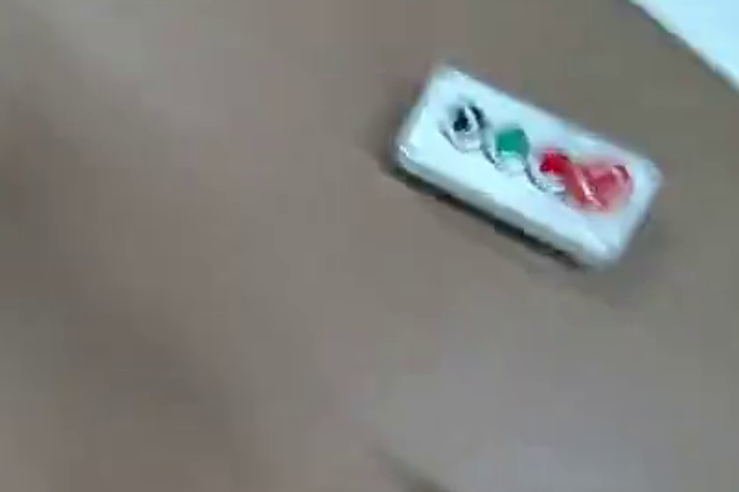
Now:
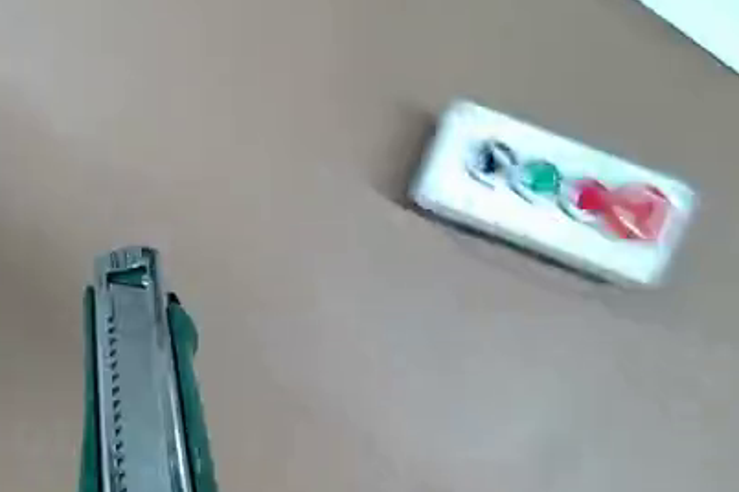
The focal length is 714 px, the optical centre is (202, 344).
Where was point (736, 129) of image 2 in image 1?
[723, 134]
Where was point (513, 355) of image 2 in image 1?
[477, 324]
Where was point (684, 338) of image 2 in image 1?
[650, 330]
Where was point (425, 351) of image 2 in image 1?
[391, 310]
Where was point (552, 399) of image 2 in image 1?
[510, 372]
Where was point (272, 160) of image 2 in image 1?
[272, 116]
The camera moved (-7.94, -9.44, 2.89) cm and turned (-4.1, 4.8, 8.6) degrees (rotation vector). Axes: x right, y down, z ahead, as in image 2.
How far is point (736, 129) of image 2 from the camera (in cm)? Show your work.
Match in image 1: (723, 134)
Lens distortion: small
Without the rotation = (723, 134) rotated by (4.1, -4.8, -8.6) degrees = (610, 20)
Disparity in x = 610 − 736 = -126 px
Pixels from centre = 610 − 202 = 408 px
Depth = (focal length × move right − pixels from centre × move ahead) ÷ disparity = (714 × (-7.94) − 408 × 2.89) ÷ (-126) = (-5669.16 − 1179.12) ÷ (-126) = -6848.28 ÷ (-126) = 54.4 cm
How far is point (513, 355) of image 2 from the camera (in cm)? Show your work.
Match in image 1: (477, 324)
Lens distortion: small
Without the rotation = (477, 324) rotated by (4.1, -4.8, -8.6) degrees = (402, 238)
Disparity in y = 238 − 355 = -117 px
Pixels from centre = 238 − 344 = -106 px
Depth = (focal length × move down − pixels from centre × move ahead) ÷ disparity = (714 × (-9.44) − (-106) × 2.89) ÷ (-117) = (-6740.16 − (-306.34)) ÷ (-117) = -6433.82 ÷ (-117) = 55.0 cm
